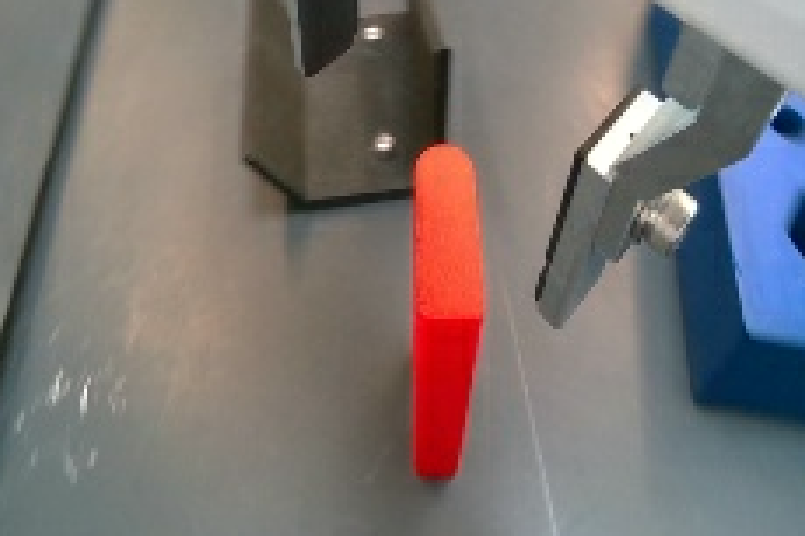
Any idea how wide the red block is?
0.020 m
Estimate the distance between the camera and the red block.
0.159 m
